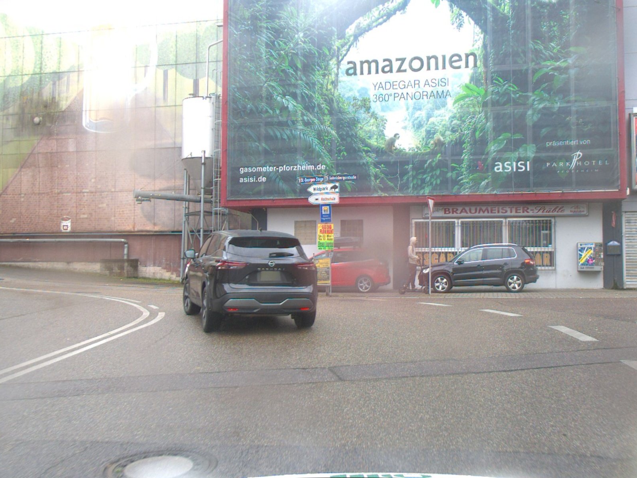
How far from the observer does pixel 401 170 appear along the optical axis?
25.3 meters

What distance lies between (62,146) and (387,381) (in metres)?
36.8

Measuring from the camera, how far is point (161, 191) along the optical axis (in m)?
37.5

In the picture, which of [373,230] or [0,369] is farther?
[373,230]

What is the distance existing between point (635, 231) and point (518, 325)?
16169 mm

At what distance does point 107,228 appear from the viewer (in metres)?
38.3

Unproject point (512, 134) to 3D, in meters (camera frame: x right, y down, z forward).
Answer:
(7.45, -3.83, 24.29)

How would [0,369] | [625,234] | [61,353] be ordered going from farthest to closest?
[625,234] → [61,353] → [0,369]

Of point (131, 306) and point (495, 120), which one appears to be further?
point (495, 120)

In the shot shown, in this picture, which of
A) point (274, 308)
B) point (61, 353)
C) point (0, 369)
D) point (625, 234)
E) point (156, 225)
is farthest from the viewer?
point (156, 225)

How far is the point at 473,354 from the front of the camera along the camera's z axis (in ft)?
27.5

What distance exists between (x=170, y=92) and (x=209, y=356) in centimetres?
3156

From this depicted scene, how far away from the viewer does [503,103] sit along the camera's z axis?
24461mm

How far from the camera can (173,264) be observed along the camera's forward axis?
3686 cm

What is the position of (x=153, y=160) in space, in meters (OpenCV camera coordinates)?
(-9.55, -4.32, 37.64)

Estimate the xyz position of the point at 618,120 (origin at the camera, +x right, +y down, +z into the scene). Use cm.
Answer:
(1110, -419, 2334)

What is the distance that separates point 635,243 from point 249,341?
64.4ft

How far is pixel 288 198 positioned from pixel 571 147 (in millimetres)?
11186

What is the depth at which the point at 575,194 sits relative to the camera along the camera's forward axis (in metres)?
23.6

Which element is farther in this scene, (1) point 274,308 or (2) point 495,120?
(2) point 495,120

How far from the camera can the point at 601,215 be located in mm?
24346

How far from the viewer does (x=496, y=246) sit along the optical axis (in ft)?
75.6

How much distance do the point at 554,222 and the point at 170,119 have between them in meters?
22.7
